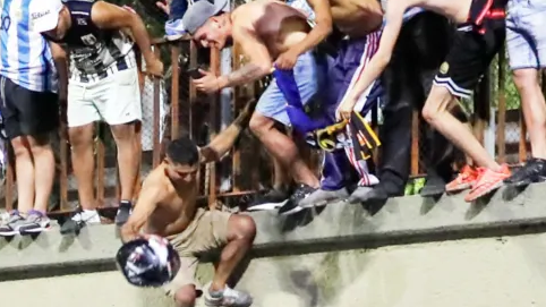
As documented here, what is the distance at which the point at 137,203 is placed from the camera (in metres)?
18.9

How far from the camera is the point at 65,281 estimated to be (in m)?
20.5

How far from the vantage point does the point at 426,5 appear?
18.3m

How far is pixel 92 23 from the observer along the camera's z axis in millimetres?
20046

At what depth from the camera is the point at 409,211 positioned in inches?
728

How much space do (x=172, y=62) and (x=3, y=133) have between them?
1.13 metres

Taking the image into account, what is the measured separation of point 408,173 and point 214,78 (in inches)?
48.3

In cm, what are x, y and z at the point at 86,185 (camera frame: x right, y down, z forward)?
(-102, 17, 2032)

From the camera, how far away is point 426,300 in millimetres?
18485

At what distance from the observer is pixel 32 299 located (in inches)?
813

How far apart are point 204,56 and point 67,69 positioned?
762mm

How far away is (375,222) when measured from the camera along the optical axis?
18673mm

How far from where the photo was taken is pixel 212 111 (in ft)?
67.3

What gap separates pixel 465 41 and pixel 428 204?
824 millimetres

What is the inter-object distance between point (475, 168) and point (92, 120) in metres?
2.65

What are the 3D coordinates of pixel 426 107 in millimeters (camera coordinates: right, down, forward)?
(755, -229, 18351)

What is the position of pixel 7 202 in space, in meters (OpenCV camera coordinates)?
(-1.53, 0.28, 21.40)

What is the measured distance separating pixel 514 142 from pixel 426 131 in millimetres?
464
